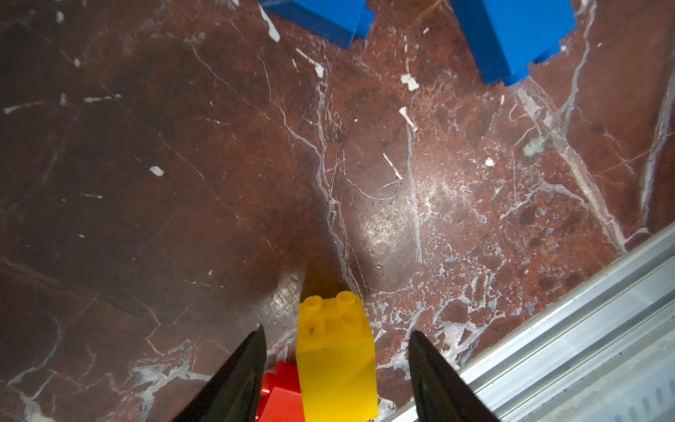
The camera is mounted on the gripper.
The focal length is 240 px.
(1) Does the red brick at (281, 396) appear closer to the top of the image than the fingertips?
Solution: No
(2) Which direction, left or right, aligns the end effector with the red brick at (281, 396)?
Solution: Left
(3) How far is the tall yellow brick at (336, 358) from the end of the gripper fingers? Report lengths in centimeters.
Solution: 0.6 cm
